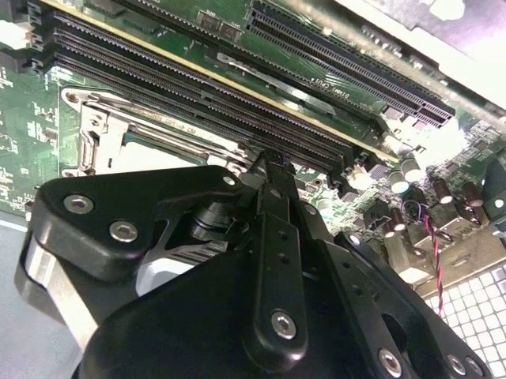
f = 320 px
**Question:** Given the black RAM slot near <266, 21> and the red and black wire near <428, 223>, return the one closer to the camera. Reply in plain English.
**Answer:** the black RAM slot

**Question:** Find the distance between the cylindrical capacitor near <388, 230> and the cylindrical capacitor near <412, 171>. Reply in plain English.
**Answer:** Looks like 0.043 m.

